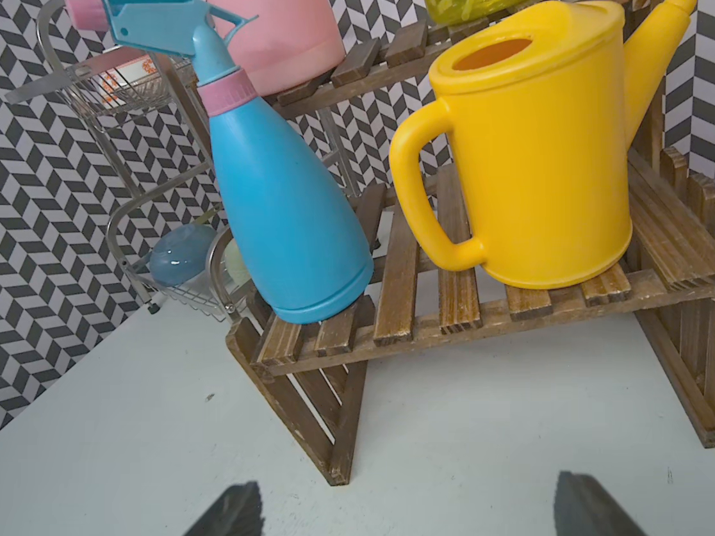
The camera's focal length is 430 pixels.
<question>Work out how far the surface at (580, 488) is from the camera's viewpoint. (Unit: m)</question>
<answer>about 0.084 m</answer>
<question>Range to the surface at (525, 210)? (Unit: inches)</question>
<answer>about 8.3 in</answer>
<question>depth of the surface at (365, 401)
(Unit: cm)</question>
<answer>about 41.5 cm</answer>
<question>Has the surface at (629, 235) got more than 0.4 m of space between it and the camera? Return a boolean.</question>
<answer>false</answer>
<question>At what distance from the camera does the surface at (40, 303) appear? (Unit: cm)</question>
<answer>about 68.2 cm</answer>
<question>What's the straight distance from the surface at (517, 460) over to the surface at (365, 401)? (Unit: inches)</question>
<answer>about 5.6 in</answer>
